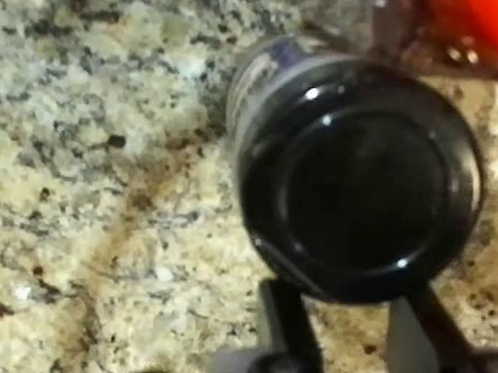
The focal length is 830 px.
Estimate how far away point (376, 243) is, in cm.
15.2
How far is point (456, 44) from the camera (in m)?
0.13
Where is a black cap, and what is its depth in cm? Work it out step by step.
Pixel: (362, 182)
Opposite edges: (254, 240), (471, 135)
Span in the image = sqrt((471 - 254)^2 + (240 - 135)^2) = 241 px
Real span: about 4.3 cm
Depth = focal length * real span / span in the image = 830 * 4.3 / 241 = 14.8 cm
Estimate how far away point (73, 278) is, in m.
0.27
